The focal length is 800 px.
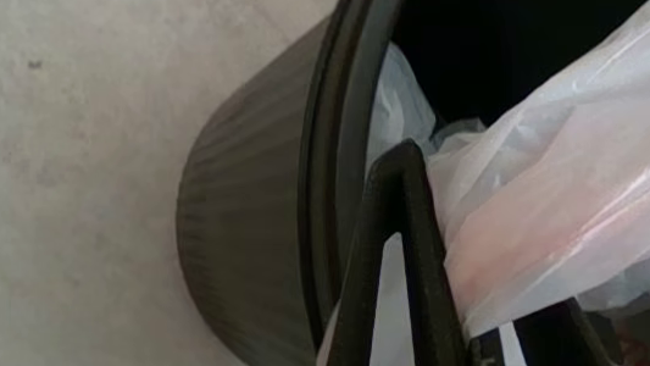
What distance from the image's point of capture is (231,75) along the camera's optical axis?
0.453 metres

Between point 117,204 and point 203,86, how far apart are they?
3.17 inches

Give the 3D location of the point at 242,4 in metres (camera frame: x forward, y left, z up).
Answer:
(0.457, 0.047, 0.101)

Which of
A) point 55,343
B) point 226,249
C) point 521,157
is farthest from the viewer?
point 55,343

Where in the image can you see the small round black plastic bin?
(266, 240)

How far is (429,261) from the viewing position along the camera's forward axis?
0.111 m

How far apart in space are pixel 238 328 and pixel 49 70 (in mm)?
170

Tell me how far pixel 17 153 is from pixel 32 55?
50 millimetres

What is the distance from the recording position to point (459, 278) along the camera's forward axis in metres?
0.109

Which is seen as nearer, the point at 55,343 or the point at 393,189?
the point at 393,189

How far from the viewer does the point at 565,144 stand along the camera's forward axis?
11.5cm

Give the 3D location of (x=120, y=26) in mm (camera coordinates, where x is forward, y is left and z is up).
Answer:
(430, 109, 83)

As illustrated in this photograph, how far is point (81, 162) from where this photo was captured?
0.418 metres

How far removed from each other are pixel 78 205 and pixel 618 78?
34.5cm

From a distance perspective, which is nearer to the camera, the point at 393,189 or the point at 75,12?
the point at 393,189

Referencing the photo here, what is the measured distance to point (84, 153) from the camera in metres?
0.420

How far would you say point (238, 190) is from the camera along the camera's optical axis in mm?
306

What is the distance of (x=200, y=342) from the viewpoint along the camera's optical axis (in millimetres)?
439
